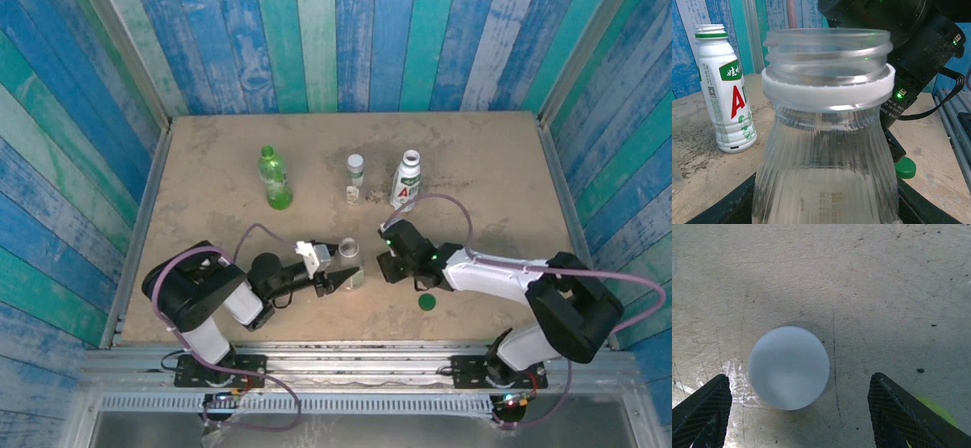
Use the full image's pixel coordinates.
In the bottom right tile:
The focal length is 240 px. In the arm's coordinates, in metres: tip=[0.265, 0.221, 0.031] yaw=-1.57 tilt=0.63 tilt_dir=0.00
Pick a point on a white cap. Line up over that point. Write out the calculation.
White cap: pixel (788, 367)
Where the gripper would land: (800, 380)
Offset right in the image ≈ -0.005 m
Offset up in the image ≈ 0.006 m
Image right, in the arm's axes = (cos(yaw), sin(yaw)) = (cos(-1.57), sin(-1.57)) = (0.001, -1.000)
Image up, in the arm's axes = (-sin(yaw), cos(yaw)) = (1.000, 0.001)
Move = offset right × image right + offset up × image up = -0.005 × (0.001, -1.000) + 0.006 × (1.000, 0.001) = (0.006, 0.005) m
Goal = tip + move = (0.265, 0.221) + (0.006, 0.005) = (0.271, 0.226) m
Length of the move = √(0.006² + 0.005²) = 0.008 m
Lined up before moving (within 0.02 m)? 0.008 < 0.02, so yes
